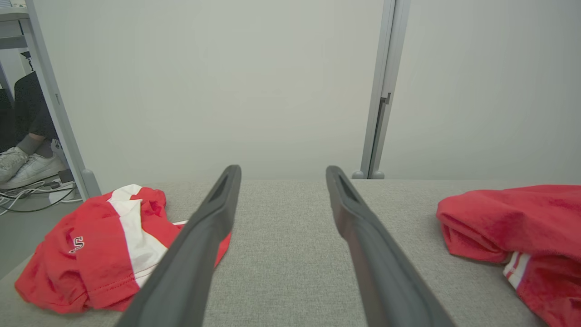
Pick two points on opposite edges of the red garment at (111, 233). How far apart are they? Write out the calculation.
True span ≈ 19.5 cm
Endpoints: (58, 312), (143, 187)
Span in pixels = √((143 − 58)² + (312 − 187)²) = 151 px
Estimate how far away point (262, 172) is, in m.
0.763
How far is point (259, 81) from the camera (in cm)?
64.7
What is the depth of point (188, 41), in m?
0.605
